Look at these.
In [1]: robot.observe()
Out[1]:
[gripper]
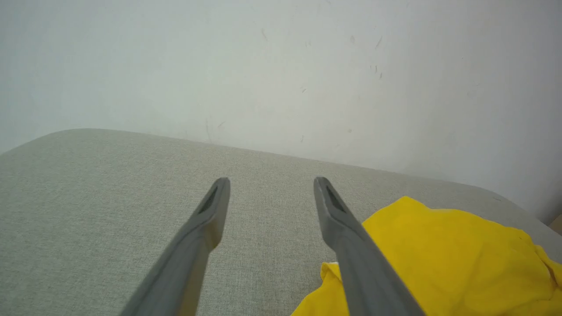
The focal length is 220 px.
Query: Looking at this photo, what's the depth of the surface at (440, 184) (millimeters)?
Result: 489
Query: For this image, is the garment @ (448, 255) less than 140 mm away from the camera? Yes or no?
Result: no
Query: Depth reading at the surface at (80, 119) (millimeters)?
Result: 571
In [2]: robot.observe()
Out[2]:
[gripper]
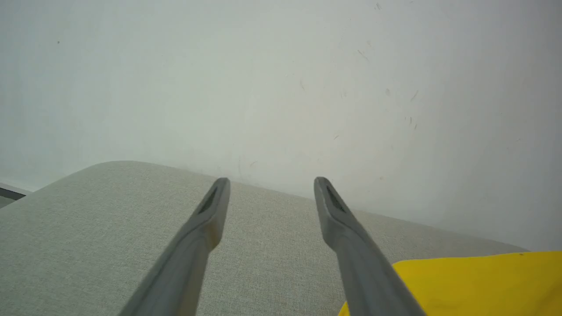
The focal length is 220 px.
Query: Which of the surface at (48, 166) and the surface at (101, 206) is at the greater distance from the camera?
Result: surface at (48, 166)
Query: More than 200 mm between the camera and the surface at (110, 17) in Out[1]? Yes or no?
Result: yes
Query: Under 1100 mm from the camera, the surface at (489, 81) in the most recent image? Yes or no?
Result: yes
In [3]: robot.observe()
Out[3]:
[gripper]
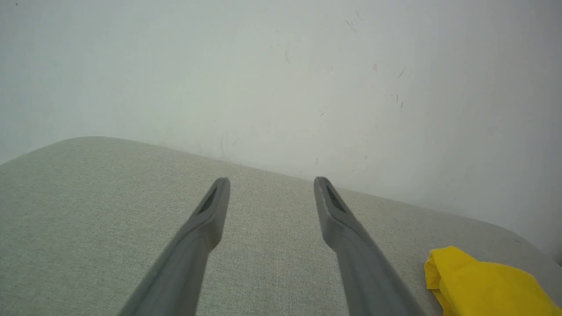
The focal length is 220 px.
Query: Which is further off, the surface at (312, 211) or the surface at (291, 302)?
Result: surface at (312, 211)
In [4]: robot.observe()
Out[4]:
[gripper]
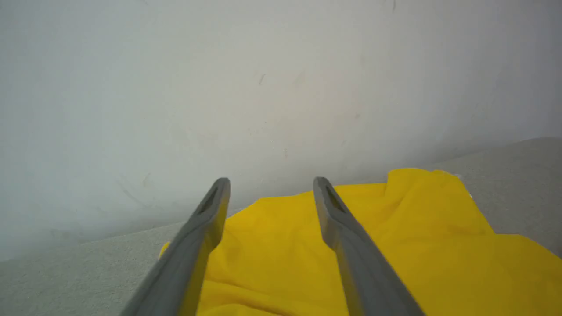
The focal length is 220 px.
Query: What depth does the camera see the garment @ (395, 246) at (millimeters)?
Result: 218
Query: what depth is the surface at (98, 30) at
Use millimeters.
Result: 220
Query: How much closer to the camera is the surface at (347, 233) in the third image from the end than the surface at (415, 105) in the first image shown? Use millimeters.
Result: 495
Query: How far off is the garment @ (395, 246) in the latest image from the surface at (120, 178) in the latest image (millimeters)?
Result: 391
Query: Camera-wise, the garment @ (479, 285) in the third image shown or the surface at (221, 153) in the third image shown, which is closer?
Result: garment @ (479, 285) in the third image shown
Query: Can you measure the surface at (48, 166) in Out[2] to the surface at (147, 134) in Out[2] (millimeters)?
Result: 409
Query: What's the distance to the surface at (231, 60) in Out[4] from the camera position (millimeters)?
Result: 261
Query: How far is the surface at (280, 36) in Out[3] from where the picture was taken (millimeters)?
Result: 473
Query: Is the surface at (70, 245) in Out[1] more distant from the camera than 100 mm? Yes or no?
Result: yes
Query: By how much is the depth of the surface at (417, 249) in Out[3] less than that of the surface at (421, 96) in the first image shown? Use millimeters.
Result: 240
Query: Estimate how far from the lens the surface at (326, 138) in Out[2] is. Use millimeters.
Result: 559
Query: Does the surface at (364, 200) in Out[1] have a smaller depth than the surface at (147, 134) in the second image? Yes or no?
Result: yes
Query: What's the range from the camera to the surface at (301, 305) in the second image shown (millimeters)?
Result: 227
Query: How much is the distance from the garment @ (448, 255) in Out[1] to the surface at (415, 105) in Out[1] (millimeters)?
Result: 478
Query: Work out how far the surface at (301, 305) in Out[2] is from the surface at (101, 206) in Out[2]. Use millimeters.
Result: 311
